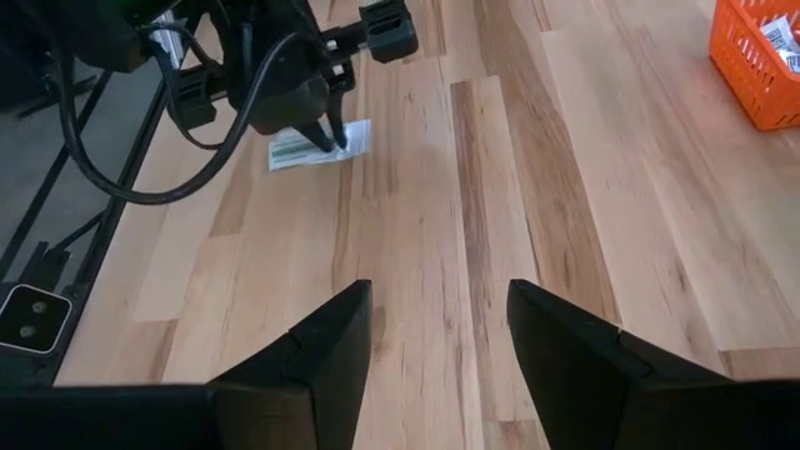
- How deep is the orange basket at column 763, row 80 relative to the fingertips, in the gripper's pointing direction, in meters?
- Still 0.180m.
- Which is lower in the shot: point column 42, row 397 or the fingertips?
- In the shot, point column 42, row 397 appears lower than the fingertips.
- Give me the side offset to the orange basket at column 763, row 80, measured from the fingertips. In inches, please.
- Roughly 8.6in right for the orange basket at column 763, row 80.
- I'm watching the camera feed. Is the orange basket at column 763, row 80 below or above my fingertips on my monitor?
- The orange basket at column 763, row 80 appears above the fingertips in the camera image.
